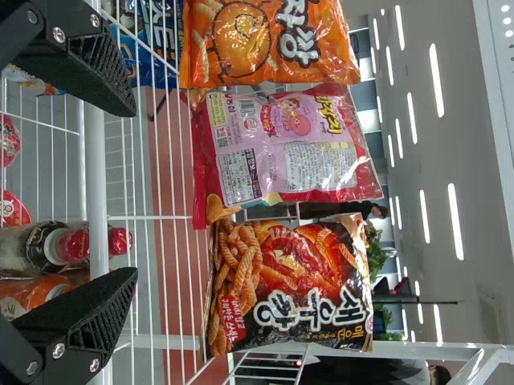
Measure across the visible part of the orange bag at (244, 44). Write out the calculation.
Real size ≈ 20.3 cm
Opposite edges: (185, 44), (349, 44)
Size in the image = 349 - 185 = 164 px
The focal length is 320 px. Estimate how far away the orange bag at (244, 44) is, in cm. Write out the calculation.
Distance = focal length × real size / size in the image = 320 × 20.3 / 164 = 39.6 cm
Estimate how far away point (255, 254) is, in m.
0.36
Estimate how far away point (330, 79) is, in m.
0.40
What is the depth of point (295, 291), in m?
0.36
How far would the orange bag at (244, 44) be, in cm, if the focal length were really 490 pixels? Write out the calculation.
Distance = focal length × real size / size in the image = 490 × 20.3 / 164 = 60.7 cm
